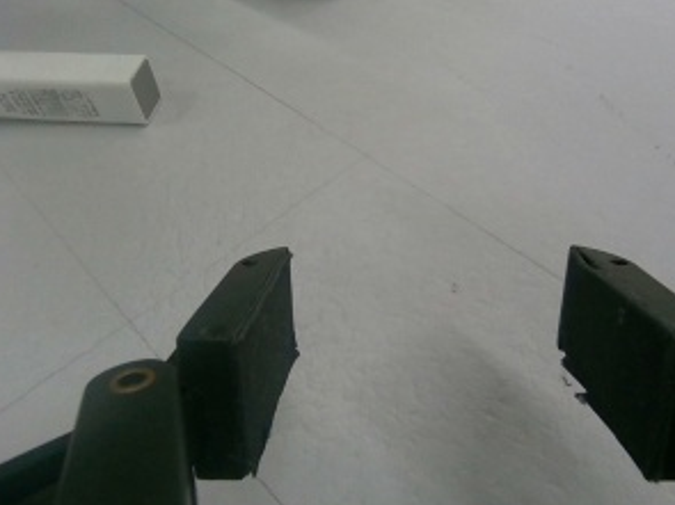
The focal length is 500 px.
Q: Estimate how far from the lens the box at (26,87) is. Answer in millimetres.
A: 187
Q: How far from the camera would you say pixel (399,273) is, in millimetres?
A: 144
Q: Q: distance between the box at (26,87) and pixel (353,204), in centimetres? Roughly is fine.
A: 13
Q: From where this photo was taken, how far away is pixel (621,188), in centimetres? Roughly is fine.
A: 16
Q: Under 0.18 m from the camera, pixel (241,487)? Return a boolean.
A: True
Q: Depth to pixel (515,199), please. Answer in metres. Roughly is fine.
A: 0.16
